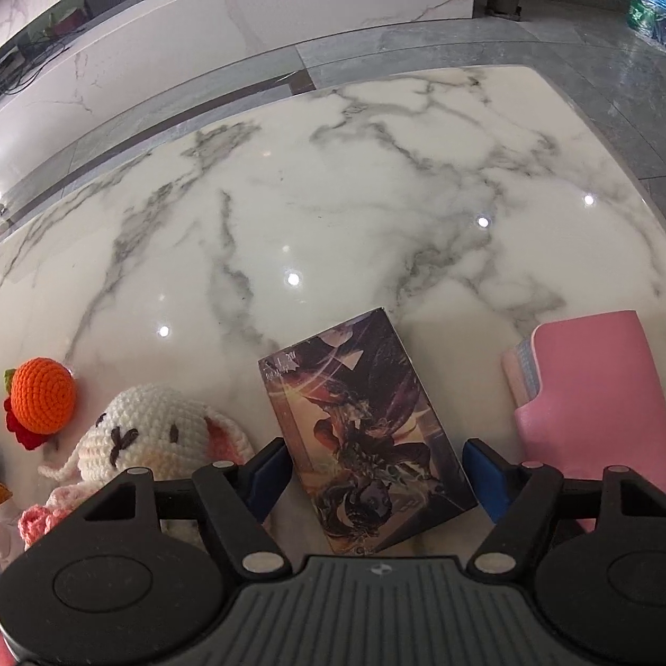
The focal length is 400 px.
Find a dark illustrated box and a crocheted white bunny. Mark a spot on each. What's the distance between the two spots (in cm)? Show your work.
Dark illustrated box: pixel (366, 424), depth ≈ 13.8 cm
Crocheted white bunny: pixel (162, 429), depth ≈ 13.0 cm
Difference across the image ≈ 7.6 cm
Depth difference = 13.8 - 13.0 = 0.8 cm
Total distance = √(difference across the image² + depth difference²) = √(7.6² + 0.8²) = 7.6 cm
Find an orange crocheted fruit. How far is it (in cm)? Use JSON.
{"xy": [43, 395], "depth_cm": 14.6}
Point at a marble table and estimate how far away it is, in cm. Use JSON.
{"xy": [326, 212], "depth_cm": 20.5}
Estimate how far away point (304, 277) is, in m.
0.192
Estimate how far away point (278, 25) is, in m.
0.843
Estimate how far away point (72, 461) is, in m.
0.139
